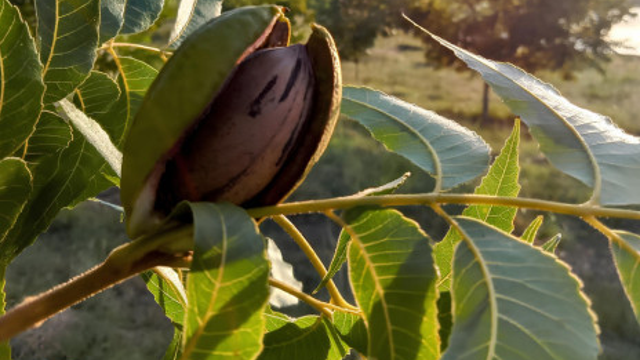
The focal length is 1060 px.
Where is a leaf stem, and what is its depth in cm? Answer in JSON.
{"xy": [311, 258], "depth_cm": 22.7}
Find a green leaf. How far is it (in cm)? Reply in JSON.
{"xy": [574, 134], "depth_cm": 21.4}
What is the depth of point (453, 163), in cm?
21.6
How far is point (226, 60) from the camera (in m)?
0.185
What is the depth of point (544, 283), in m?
0.180
